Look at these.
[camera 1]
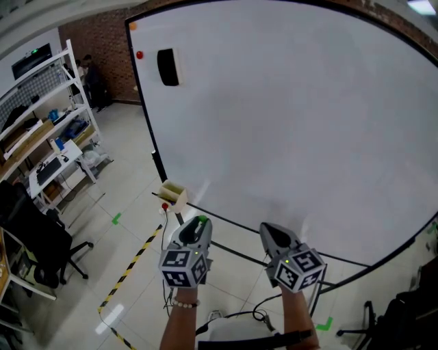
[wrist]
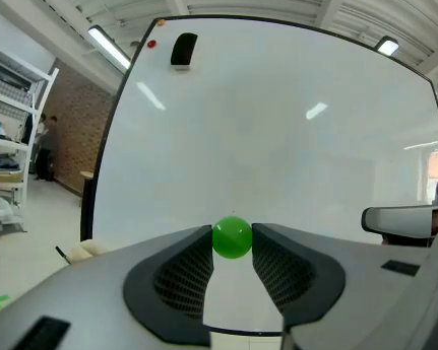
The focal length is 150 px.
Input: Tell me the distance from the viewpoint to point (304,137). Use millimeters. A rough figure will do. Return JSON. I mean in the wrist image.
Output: {"value_mm": 301}
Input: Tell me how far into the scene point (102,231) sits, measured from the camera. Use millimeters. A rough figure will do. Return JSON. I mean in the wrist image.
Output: {"value_mm": 362}
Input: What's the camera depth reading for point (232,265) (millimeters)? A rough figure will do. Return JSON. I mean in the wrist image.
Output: {"value_mm": 319}
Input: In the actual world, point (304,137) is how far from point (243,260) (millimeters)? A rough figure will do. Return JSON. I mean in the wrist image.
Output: {"value_mm": 300}
